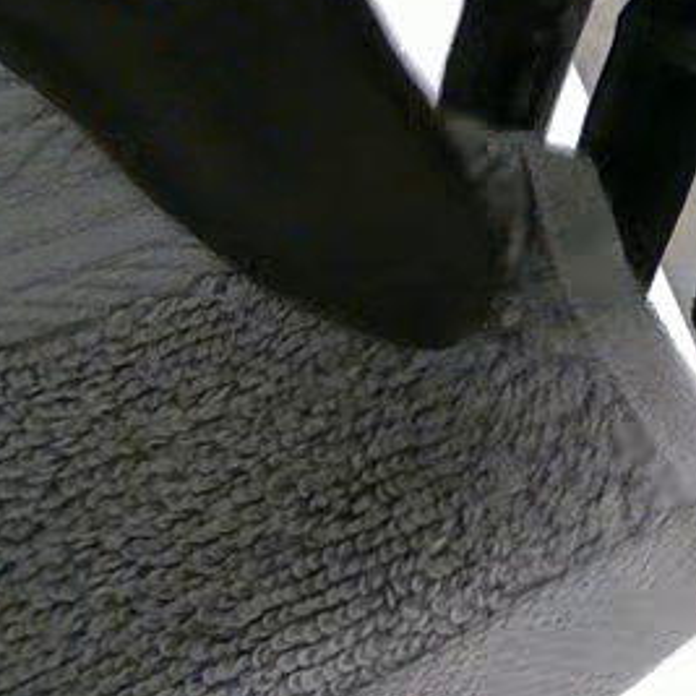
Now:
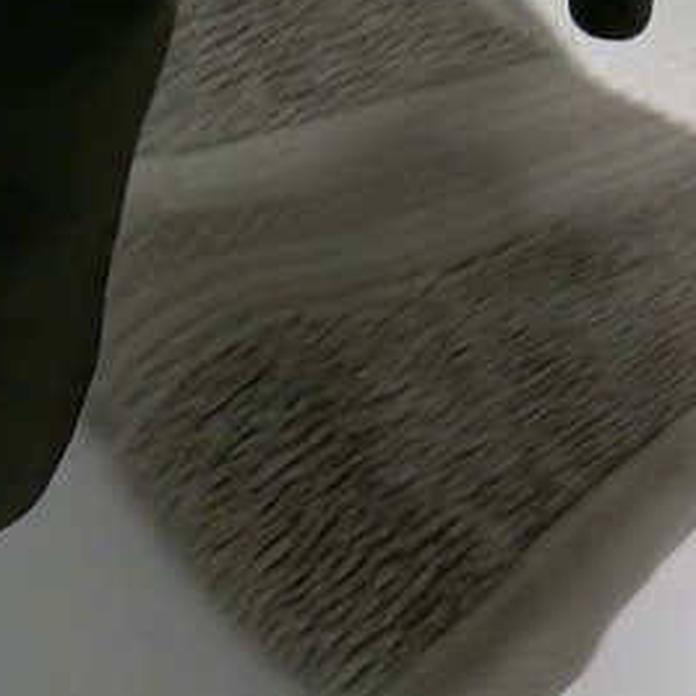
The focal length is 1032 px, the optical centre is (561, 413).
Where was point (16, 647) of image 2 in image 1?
out of view
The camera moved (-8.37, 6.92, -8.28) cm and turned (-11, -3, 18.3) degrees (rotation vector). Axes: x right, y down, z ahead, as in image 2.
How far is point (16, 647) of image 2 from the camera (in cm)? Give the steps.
In image 1: out of view, so can't triangulate
Depth by eye ≈ 12.7 cm
